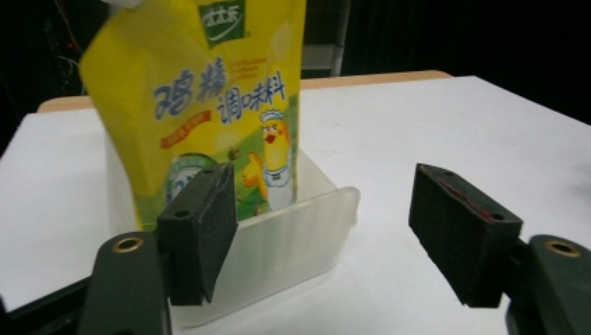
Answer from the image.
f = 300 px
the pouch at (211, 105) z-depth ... 165 millimetres
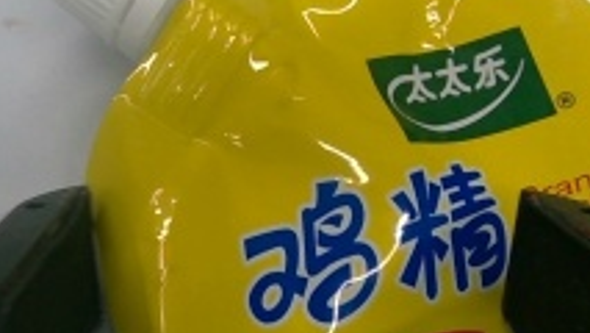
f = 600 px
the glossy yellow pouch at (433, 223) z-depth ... 104 millimetres
